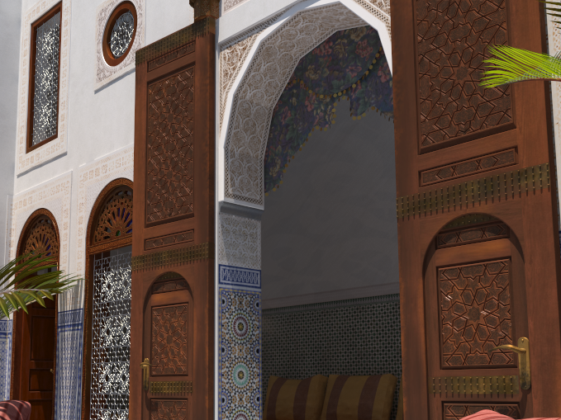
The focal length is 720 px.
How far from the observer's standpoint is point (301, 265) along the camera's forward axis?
20.5 ft

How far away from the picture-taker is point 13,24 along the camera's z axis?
545 cm

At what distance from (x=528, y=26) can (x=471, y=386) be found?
1163 mm

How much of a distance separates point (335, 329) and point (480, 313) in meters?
3.59

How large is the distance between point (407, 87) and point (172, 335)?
1.64m

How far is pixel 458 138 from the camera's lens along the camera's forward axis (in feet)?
8.16

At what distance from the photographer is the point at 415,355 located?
8.06 feet

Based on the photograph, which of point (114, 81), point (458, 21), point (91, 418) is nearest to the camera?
point (458, 21)

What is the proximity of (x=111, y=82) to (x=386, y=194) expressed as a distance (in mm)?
2341

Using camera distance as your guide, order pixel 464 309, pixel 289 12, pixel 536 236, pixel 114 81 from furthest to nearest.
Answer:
pixel 114 81
pixel 289 12
pixel 464 309
pixel 536 236

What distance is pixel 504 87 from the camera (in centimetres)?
240

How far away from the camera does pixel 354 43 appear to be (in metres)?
3.38

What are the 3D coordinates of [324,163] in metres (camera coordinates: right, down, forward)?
(0.37, -0.39, 6.25)

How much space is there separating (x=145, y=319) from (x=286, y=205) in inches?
120

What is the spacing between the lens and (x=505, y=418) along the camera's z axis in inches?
54.6

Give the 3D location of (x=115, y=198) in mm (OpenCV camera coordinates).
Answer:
(-955, -64, 4204)

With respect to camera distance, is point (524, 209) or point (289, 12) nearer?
point (524, 209)

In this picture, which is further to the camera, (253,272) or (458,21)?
(253,272)

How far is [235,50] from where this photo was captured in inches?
140

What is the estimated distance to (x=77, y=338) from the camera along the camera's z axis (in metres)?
4.25

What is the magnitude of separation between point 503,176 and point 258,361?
1630 millimetres

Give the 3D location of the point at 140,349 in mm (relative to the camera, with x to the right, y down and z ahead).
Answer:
(-705, 700, 3578)
